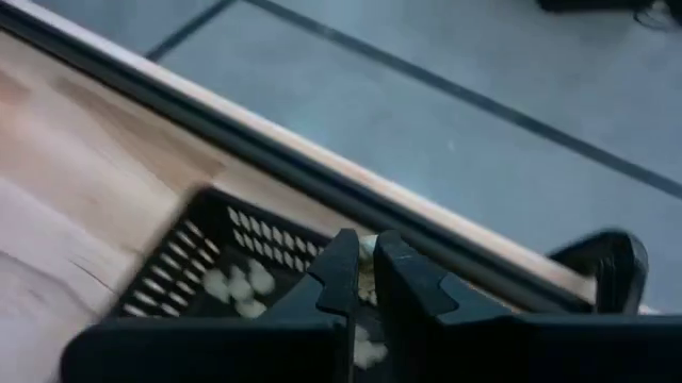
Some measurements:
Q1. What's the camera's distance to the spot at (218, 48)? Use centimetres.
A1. 147.5 centimetres

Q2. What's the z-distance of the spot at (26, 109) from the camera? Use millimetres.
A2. 271 millimetres

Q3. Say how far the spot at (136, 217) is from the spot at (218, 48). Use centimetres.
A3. 144.2 centimetres

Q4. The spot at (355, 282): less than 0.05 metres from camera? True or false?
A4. false

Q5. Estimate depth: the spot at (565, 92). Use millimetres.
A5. 1484 millimetres

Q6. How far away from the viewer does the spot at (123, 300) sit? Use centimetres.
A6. 16.0 centimetres

